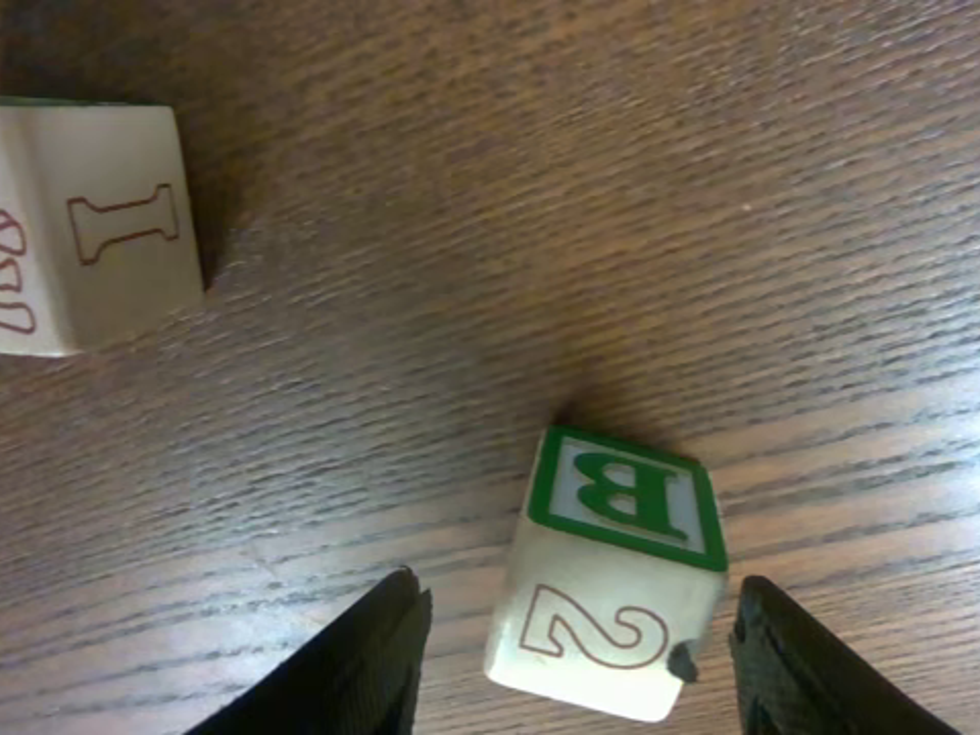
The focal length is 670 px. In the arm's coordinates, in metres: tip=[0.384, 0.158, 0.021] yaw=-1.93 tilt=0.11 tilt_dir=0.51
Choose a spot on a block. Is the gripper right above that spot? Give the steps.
Block: pixel (615, 580)
Spot straight below the gripper: (574, 608)
Error right in the image ≈ 0.005 m
Error up in the image ≈ 0.008 m
Image right, in the arm's axes = (cos(yaw), sin(yaw)) = (cos(-1.93), sin(-1.93)) = (-0.352, -0.936)
Image up, in the arm's axes = (-sin(yaw), cos(yaw)) = (0.936, -0.352)
Move = error right · image right + error up · image up = 0.005 · (-0.352, -0.936) + 0.008 · (0.936, -0.352) = (0.006, -0.007) m
Target = tip + move = (0.384, 0.158) + (0.006, -0.007) = (0.390, 0.151) m
Length of the move = √(0.006² + (-0.007)²) = 0.009 m
Lined up (within 0.02 m)? 0.009 < 0.02, so yes
